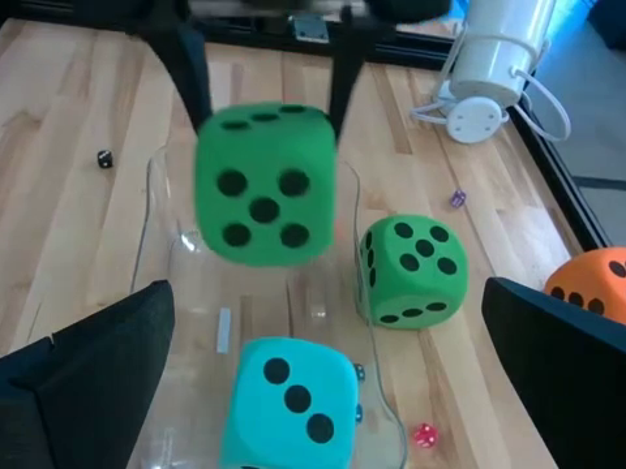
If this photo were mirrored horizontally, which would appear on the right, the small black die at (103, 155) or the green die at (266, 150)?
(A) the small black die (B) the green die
(A) the small black die

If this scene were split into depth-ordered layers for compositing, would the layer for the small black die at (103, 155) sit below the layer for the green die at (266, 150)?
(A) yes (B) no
(A) yes

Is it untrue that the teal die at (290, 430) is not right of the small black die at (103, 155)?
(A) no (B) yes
(B) yes

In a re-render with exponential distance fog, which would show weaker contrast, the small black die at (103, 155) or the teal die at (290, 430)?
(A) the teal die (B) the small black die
(B) the small black die

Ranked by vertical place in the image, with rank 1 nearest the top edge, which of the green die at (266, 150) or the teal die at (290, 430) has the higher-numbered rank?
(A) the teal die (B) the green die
(A) the teal die

